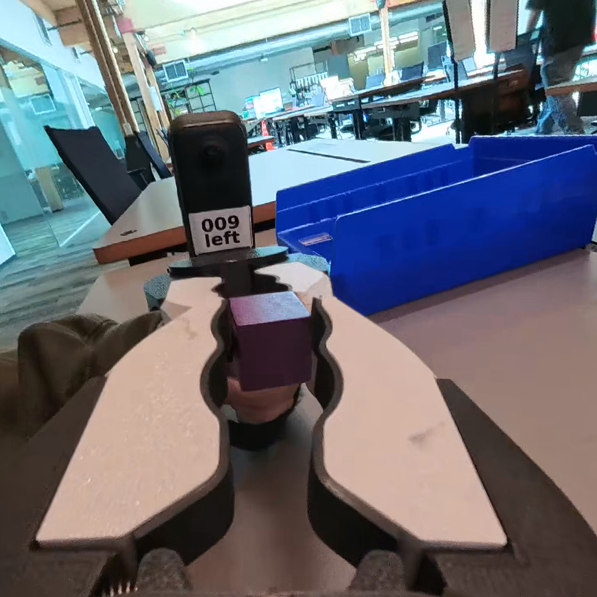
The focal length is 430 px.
**Say how far the spot at <367, 377> is from the spot at <536, 171>. (Unit: centimetres) Reply in plain English.**
Roughly 38.4 centimetres.

**Say how far the spot at <219, 216> is from the spot at <514, 72>. (Unit: centimetres) Reply in plain English.**
Roughly 360.2 centimetres.

**Say how far the spot at <573, 120> is from the spot at <181, 380>. (Unit: centimetres) Reply in plain English.**
Roughly 294.9 centimetres.

